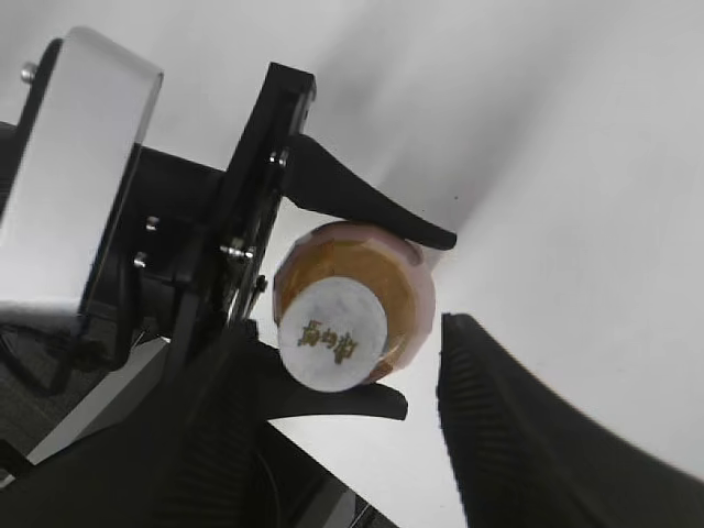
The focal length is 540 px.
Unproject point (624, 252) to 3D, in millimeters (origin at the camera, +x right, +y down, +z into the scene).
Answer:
(166, 5, 335)

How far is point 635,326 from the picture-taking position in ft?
1.110

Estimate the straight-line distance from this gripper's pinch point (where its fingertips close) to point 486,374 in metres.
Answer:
0.039

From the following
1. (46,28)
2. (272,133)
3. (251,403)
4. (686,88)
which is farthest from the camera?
(46,28)

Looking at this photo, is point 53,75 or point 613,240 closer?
point 53,75

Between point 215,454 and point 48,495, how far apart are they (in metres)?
0.030

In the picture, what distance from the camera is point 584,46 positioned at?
1.072ft

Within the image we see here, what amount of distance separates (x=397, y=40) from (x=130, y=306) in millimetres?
245

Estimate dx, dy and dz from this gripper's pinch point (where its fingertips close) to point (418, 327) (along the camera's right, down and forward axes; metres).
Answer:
(0.023, 0.003, 0.064)

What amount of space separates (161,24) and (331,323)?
304 millimetres

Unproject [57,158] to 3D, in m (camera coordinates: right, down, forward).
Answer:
(-0.064, -0.018, 0.117)

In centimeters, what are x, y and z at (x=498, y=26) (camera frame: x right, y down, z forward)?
(8.8, -13.3, 33.2)

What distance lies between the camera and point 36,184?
0.116 m

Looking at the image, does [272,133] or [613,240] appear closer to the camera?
[272,133]

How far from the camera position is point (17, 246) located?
116mm

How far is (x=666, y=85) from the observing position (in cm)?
32.3

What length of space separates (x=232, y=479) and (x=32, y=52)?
1.262 feet

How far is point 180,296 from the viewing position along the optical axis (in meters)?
0.172

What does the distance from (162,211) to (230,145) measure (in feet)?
0.670

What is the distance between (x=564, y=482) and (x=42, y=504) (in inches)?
2.30

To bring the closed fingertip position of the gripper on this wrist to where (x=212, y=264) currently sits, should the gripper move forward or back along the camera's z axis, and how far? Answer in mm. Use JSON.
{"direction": "forward", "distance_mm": 51}

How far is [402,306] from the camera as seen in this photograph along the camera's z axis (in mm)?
176

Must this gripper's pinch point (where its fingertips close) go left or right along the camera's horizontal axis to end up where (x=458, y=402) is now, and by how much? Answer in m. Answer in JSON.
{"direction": "right", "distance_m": 0.021}

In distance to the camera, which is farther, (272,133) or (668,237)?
(668,237)

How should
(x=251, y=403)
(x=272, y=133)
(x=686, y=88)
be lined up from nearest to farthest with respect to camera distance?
1. (x=251, y=403)
2. (x=272, y=133)
3. (x=686, y=88)

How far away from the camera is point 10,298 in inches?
4.61

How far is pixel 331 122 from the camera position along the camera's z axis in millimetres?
352
